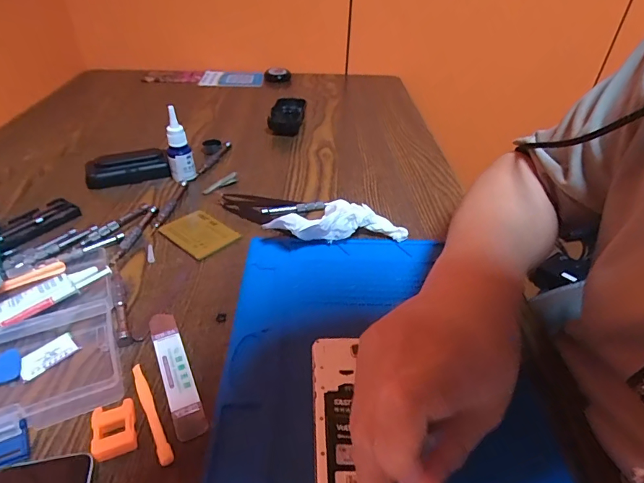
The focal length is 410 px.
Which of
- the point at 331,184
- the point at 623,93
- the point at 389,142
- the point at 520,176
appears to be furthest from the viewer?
the point at 389,142

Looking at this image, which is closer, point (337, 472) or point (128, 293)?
point (337, 472)

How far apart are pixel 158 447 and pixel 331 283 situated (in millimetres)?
195

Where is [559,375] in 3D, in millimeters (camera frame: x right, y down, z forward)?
(182, 103, 315)

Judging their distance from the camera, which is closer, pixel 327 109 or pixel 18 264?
pixel 18 264

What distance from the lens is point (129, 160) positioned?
20.91 inches

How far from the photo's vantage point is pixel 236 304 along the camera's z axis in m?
0.368

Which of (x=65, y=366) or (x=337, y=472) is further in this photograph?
(x=65, y=366)

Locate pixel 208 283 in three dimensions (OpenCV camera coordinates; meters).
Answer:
(-0.108, 0.039, 0.390)

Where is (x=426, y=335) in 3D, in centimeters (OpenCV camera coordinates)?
(5.1, 4.6, 20.2)

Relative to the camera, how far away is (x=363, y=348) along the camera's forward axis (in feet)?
0.766

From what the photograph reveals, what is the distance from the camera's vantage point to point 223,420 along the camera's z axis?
282 mm

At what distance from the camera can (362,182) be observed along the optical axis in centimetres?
55.2

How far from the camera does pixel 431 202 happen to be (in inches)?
20.43

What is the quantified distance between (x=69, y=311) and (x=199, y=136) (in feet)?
1.260

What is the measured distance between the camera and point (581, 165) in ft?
1.089

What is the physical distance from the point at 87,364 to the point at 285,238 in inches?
8.49

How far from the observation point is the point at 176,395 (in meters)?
0.297

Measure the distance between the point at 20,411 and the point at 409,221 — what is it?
0.393 metres

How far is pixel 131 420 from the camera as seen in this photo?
27.3 centimetres

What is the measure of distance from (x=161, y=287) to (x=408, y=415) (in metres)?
0.294

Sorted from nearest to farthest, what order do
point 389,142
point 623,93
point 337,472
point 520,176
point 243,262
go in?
1. point 337,472
2. point 623,93
3. point 520,176
4. point 243,262
5. point 389,142

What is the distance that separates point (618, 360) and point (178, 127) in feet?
1.598
